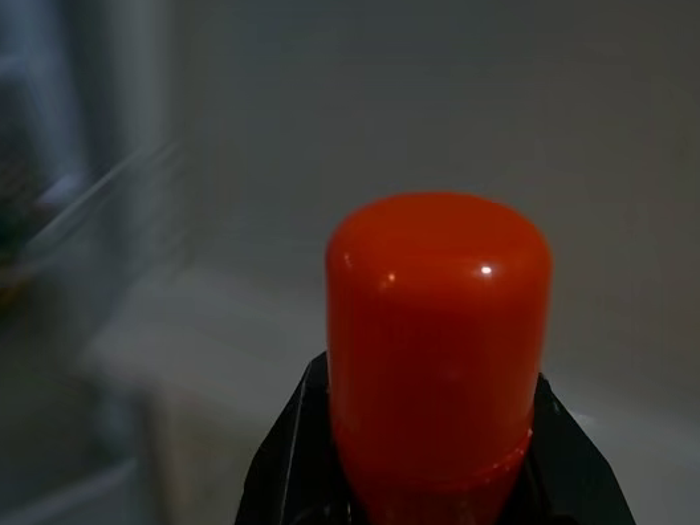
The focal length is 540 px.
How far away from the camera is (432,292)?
2.22 inches

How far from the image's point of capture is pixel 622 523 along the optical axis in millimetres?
62

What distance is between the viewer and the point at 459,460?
0.060 m

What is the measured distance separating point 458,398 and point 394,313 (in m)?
0.012

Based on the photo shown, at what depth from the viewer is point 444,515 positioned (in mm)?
64

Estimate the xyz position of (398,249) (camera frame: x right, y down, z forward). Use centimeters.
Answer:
(0.5, -0.1, 6.0)

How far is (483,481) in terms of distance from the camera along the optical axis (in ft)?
0.205

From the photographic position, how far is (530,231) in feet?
0.211

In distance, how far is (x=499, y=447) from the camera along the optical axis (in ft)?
0.202

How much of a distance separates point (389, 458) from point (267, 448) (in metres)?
0.020

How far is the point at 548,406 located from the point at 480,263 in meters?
0.029

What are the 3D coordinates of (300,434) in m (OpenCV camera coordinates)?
(-0.007, 0.023, 0.072)

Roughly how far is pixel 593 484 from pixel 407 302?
0.113ft

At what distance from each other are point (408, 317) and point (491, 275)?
0.39 inches

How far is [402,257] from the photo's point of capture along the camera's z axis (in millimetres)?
59

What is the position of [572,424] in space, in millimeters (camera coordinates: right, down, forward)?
(30, 22, 72)

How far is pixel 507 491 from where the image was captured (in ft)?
0.218
